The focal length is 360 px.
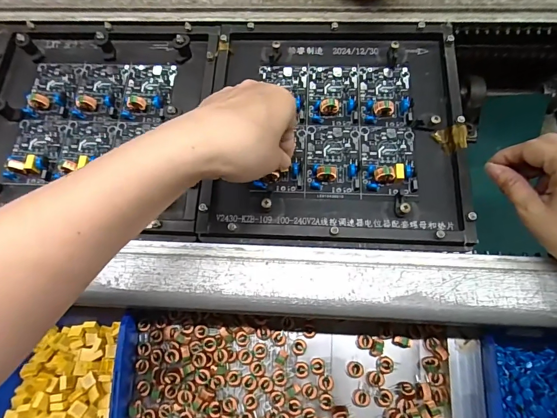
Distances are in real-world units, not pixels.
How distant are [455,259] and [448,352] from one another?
118 millimetres

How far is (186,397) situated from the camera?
33.7cm

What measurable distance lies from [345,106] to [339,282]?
6.24 inches

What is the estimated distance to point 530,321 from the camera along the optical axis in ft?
0.83

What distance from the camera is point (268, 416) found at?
0.34 m

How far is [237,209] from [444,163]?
17.8cm

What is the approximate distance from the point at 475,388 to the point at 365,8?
1.216ft

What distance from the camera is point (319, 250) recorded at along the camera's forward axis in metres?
0.28

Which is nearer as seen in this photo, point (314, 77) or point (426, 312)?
point (426, 312)

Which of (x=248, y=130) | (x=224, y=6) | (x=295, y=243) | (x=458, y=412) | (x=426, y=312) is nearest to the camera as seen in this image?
(x=248, y=130)

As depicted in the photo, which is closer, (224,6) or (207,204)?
(207,204)

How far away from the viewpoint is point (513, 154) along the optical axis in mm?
279

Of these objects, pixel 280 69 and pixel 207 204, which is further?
pixel 280 69

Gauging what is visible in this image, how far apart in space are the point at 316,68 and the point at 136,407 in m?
0.36

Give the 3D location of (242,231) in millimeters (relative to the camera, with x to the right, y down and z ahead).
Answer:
(-28, 18, 286)

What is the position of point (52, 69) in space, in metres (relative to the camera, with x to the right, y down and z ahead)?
(-0.223, -0.138, 0.356)

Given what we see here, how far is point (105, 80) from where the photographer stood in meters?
0.35

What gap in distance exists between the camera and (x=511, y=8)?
335 millimetres

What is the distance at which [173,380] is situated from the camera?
0.34m

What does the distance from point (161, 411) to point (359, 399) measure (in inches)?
7.42

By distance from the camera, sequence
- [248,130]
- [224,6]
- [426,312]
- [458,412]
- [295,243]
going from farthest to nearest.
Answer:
[224,6]
[458,412]
[295,243]
[426,312]
[248,130]

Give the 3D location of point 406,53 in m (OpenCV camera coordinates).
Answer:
(0.120, -0.146, 0.338)

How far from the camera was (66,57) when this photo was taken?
0.36 metres
